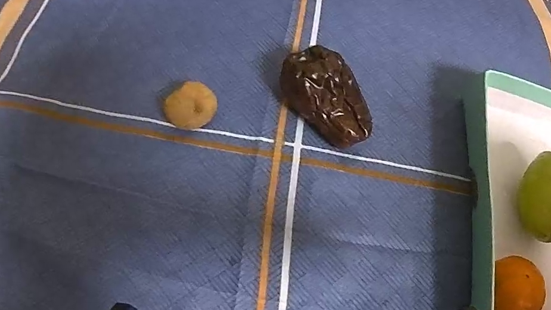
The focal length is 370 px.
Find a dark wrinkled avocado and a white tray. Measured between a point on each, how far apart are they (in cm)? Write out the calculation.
Dark wrinkled avocado: at (325, 95), depth ≈ 16.9 cm
White tray: at (475, 136), depth ≈ 18.4 cm
Offset across the image ≈ 8.8 cm
Depth offset = 18.4 − 16.9 = 1.5 cm
Distance = √(offset across the image² + depth offset²) = √(8.8² + 1.5²) = 8.9 cm
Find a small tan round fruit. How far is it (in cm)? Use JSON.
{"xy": [189, 104], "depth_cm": 17.0}
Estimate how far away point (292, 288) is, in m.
0.165
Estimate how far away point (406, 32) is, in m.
0.218
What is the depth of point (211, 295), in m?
0.160
